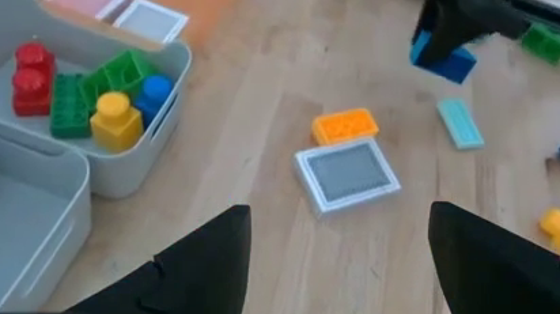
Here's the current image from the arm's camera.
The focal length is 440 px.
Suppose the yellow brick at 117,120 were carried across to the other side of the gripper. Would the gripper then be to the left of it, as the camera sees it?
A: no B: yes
B

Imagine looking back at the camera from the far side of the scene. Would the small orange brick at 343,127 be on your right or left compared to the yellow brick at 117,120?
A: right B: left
B

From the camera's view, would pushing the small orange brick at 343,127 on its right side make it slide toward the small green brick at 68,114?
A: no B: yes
B

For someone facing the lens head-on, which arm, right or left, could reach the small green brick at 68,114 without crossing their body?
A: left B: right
B

